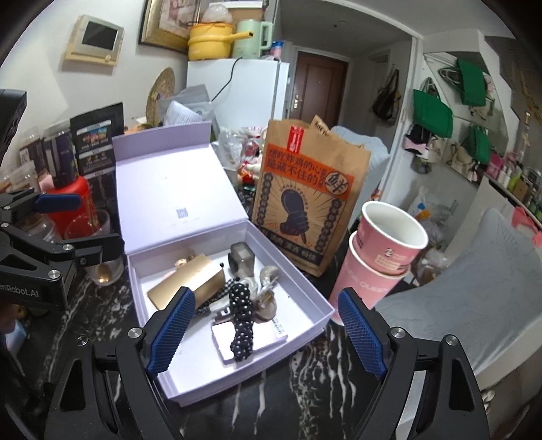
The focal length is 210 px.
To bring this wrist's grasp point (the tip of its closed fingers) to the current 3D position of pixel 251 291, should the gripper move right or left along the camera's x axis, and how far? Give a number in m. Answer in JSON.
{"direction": "left", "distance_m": 0.022}

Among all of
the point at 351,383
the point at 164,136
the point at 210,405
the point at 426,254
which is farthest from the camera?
the point at 426,254

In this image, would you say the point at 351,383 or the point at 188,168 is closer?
the point at 351,383

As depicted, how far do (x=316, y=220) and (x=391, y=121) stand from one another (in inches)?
80.76

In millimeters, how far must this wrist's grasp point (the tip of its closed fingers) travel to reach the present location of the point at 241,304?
128

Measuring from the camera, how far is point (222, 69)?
0.756m

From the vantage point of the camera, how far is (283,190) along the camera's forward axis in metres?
0.320

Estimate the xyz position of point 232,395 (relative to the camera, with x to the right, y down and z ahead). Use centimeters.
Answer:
(-4.1, 19.5, 18.9)

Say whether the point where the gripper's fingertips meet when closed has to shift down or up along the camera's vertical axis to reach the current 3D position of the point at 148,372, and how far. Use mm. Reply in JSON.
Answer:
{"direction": "down", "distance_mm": 17}

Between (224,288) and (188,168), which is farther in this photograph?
(188,168)

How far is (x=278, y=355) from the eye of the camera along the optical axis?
213 mm

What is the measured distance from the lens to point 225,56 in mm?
740

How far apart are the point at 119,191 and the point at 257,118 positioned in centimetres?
80.6

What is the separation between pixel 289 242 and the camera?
35.4 centimetres

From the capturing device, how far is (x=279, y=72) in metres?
0.779

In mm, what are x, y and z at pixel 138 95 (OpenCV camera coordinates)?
(-517, -547, 590)

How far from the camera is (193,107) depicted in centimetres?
52.4

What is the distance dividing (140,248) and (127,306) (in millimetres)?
96

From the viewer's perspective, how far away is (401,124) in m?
1.354

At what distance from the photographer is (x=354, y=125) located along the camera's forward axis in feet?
8.682

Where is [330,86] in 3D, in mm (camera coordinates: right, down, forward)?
(1128, -2579, 2932)

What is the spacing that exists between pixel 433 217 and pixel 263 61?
1849 millimetres

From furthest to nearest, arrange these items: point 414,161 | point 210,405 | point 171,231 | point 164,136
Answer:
1. point 414,161
2. point 164,136
3. point 171,231
4. point 210,405

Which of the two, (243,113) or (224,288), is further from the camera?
(243,113)

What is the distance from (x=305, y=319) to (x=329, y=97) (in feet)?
12.820

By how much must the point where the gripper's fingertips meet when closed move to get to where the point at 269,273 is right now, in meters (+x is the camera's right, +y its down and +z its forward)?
(0.002, 0.026, 0.177)

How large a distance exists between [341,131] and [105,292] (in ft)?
3.063
